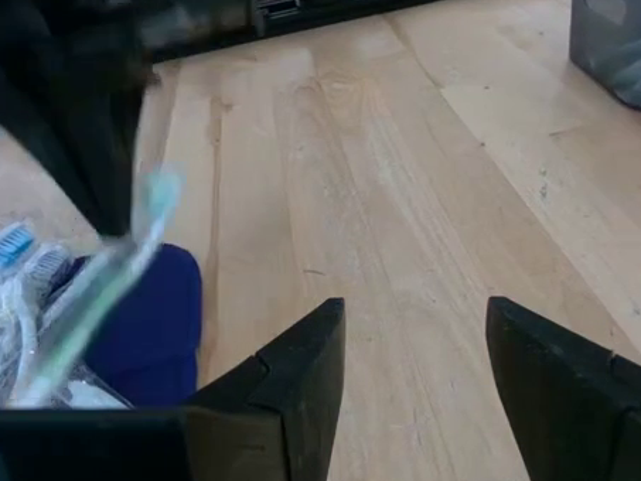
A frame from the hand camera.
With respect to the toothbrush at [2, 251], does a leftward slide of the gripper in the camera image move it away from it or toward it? toward it
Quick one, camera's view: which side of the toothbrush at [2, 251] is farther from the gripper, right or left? left
